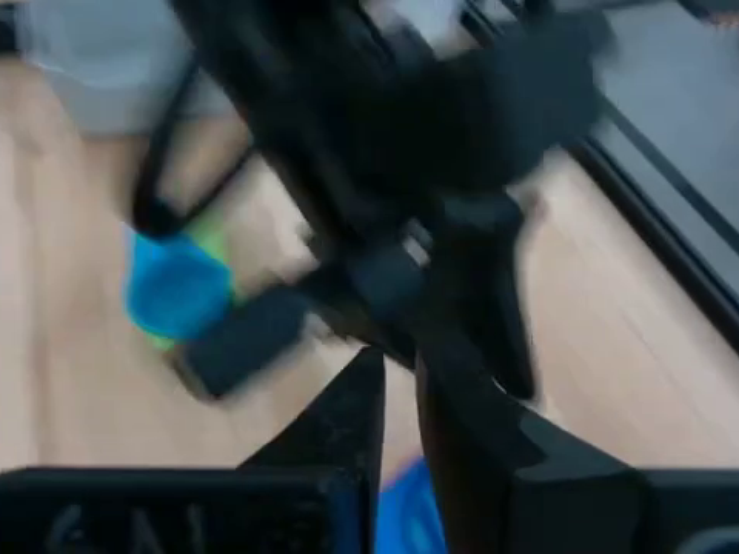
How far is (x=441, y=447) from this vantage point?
0.283 feet

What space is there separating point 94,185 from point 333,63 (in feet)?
1.182

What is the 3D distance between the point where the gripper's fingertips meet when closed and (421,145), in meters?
0.058

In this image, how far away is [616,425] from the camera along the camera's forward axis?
352 mm

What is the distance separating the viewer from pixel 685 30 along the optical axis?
2267 mm

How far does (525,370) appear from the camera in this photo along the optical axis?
189mm

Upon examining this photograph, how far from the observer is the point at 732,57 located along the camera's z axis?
2173 mm

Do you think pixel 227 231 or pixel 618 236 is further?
pixel 618 236

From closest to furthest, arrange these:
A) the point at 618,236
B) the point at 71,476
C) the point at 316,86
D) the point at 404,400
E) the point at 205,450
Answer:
the point at 71,476
the point at 316,86
the point at 205,450
the point at 404,400
the point at 618,236

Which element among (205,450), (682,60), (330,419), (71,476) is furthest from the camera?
(682,60)

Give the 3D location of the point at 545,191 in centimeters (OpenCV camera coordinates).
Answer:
(16.1, -7.8, 46.5)

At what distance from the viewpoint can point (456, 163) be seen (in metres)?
0.123

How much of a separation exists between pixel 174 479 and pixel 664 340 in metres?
0.432

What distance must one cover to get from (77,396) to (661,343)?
0.427 metres

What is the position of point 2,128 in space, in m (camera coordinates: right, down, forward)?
(-0.347, -0.140, 0.453)

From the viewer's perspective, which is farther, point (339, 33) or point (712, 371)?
point (712, 371)

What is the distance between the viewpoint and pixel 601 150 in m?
0.476

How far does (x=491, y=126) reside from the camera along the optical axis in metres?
0.112

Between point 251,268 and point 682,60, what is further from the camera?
point 682,60

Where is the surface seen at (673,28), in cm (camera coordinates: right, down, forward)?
(135.2, -110.9, 226.8)

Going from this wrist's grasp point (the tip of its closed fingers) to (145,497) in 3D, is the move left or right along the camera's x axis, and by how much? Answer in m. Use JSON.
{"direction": "left", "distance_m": 0.022}

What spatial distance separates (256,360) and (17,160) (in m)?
0.438

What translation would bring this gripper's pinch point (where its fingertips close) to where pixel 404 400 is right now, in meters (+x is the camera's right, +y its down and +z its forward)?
(0.018, 0.067, 0.238)

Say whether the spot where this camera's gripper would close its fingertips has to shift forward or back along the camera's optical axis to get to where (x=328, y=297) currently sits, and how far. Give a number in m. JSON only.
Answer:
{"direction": "forward", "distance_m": 0.045}

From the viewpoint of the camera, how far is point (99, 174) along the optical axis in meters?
0.432

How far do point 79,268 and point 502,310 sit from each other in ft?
1.115

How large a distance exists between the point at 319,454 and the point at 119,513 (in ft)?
0.095
